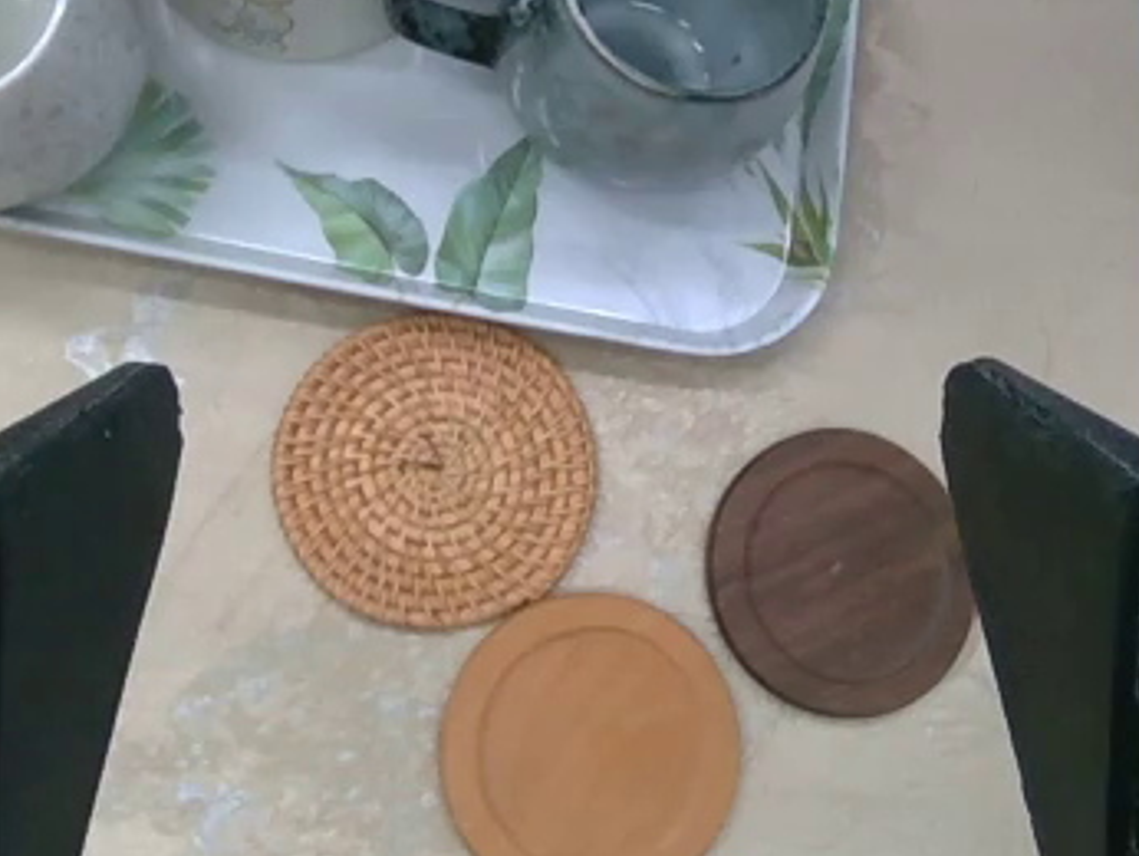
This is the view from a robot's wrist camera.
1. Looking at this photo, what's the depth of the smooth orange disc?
0.385 m.
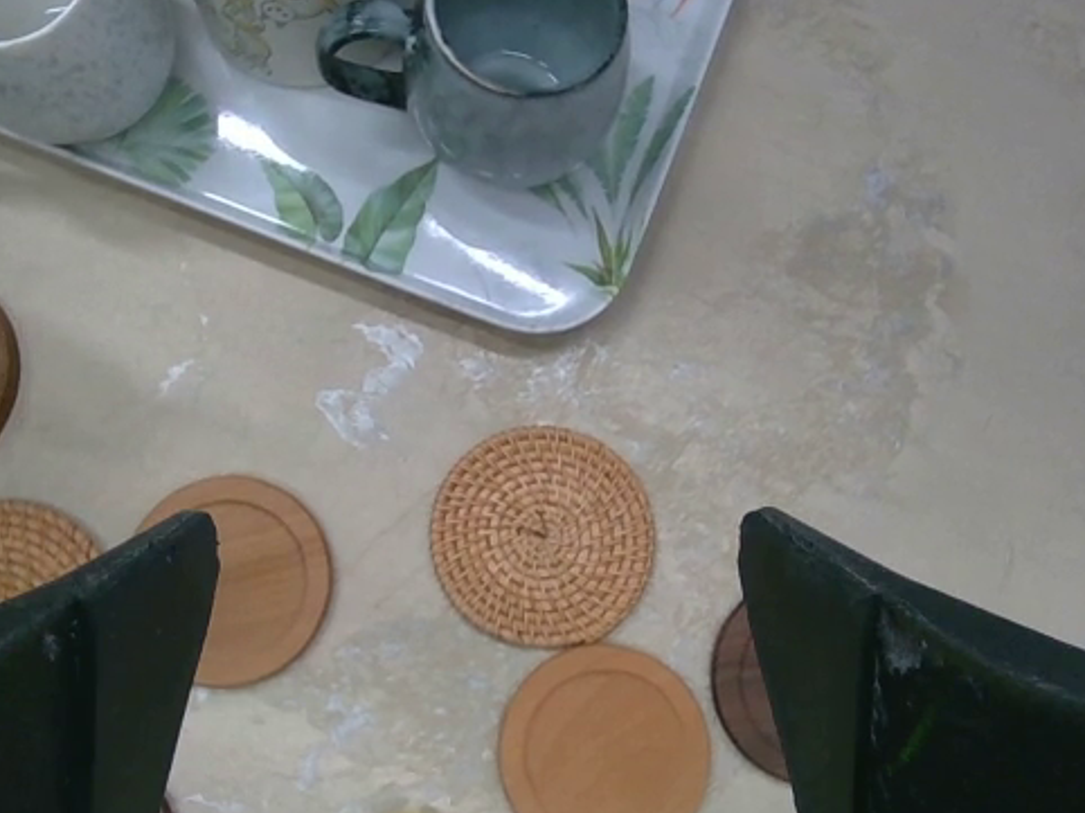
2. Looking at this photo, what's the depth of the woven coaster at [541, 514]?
0.395 m.
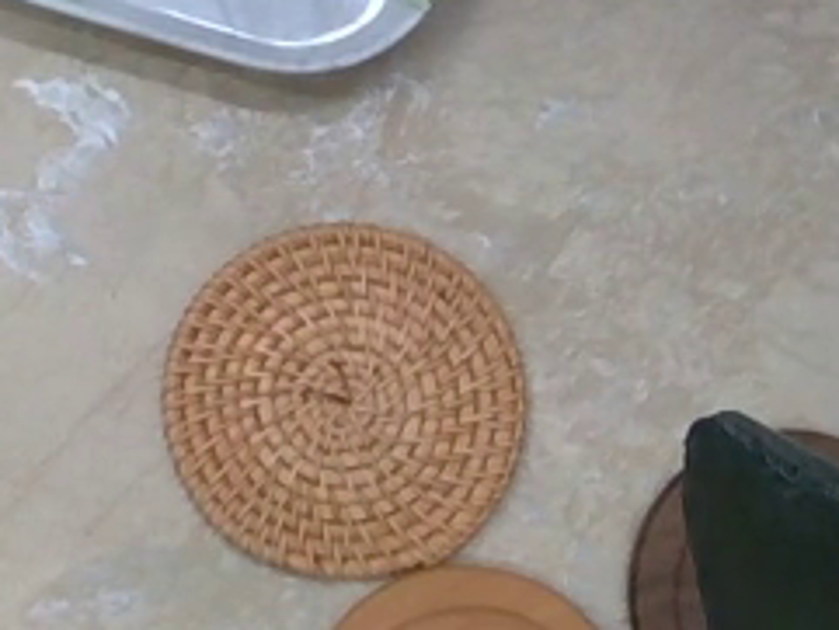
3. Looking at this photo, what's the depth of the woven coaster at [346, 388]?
0.377 m.
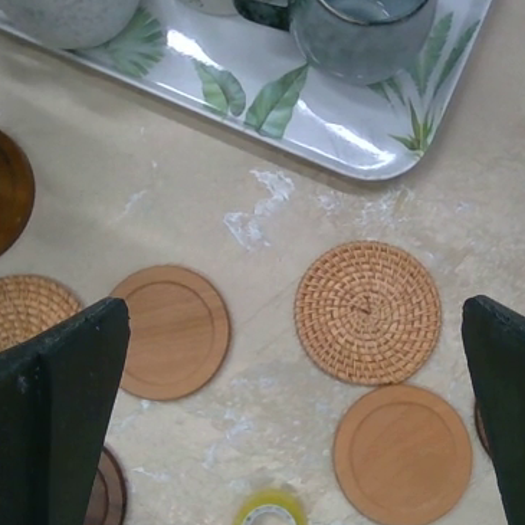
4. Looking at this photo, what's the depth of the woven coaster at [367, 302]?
0.387 m.
